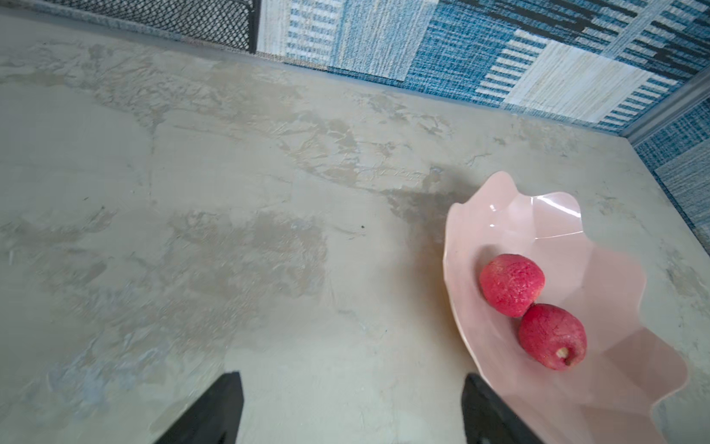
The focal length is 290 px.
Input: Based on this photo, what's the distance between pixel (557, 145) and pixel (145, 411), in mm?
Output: 656 millimeters
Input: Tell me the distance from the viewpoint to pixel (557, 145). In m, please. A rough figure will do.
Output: 0.53 meters
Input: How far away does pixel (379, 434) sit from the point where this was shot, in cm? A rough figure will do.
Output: 23 centimeters
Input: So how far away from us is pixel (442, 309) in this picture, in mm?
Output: 298 millimeters
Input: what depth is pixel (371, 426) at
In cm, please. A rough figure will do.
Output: 23 centimeters
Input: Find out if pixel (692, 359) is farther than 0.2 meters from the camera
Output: Yep
